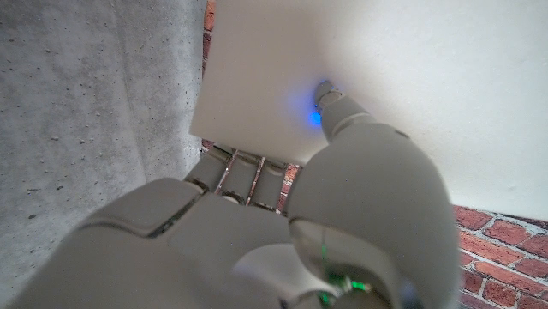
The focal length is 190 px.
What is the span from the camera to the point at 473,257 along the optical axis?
53.4 cm

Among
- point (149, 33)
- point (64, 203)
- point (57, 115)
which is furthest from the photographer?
point (149, 33)

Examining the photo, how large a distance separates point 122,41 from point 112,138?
0.21 meters

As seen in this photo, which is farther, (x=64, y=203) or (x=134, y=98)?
(x=134, y=98)

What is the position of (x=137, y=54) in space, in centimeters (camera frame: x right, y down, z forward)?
(-33.7, -23.8, 45.7)

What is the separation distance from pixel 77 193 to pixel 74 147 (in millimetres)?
101

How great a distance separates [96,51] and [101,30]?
3.9cm

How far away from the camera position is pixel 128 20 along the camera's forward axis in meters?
0.42

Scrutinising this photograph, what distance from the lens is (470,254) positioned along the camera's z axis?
1.742 feet

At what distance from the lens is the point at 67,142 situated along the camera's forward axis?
0.38m

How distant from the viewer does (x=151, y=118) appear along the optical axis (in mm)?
549

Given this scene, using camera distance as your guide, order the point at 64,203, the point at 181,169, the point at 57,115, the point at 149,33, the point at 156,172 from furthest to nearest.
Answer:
1. the point at 181,169
2. the point at 156,172
3. the point at 149,33
4. the point at 64,203
5. the point at 57,115

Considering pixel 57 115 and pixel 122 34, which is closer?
pixel 57 115

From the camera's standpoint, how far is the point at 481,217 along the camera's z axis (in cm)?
47.1

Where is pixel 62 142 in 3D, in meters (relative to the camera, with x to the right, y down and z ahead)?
(-0.423, -0.034, 0.373)

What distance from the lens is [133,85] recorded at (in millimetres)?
472

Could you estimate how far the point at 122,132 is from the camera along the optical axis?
481 mm

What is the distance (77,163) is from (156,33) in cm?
33.9

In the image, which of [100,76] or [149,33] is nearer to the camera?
[100,76]

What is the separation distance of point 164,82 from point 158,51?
78 millimetres

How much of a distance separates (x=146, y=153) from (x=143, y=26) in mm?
305

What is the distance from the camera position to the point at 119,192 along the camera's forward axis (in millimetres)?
515

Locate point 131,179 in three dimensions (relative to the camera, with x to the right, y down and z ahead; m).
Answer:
(-0.415, 0.047, 0.540)
